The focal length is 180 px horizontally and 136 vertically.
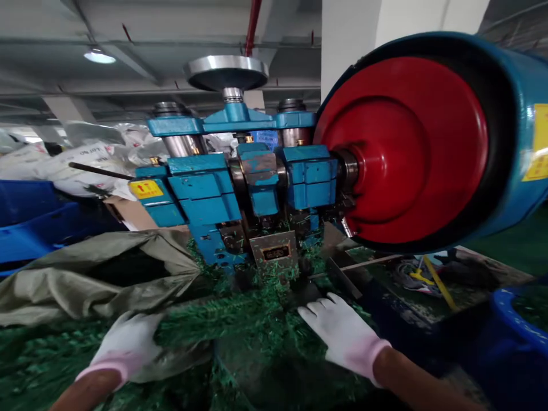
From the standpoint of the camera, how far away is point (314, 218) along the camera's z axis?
12.55 inches

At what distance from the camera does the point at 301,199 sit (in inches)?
8.96

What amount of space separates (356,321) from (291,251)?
0.211 m

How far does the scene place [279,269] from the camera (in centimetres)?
30.9

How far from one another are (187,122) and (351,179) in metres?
0.248

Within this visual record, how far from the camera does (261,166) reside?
7.84 inches

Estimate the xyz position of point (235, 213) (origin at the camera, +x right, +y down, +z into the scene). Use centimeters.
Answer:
(-4.6, 1.3, 22.2)

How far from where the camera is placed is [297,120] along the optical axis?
0.911 feet

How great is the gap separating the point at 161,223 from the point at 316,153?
0.688 ft

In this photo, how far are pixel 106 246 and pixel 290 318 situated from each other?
2.690 feet

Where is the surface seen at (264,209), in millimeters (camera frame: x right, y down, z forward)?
(-12, 7, 251)

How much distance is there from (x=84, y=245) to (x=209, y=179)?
0.951 meters

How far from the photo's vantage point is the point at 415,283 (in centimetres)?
60.3

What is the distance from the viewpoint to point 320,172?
0.208 m

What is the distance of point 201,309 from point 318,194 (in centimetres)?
39.6

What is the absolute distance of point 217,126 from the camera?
0.276m

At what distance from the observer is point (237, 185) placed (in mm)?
222

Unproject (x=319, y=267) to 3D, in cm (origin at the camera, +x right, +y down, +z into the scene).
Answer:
(13.8, 24.9, 53.7)
